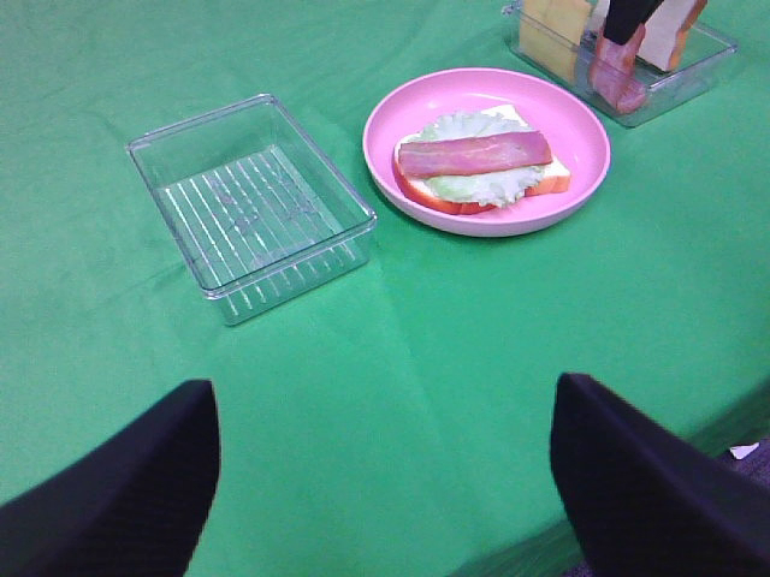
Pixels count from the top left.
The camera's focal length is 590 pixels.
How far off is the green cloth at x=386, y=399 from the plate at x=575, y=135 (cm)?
30.7 centimeters

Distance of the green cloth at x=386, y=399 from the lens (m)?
0.392 meters

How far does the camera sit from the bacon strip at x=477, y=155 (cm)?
49.9 centimeters

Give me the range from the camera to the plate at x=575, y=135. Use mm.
541 millimeters

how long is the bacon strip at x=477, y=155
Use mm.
129 millimeters

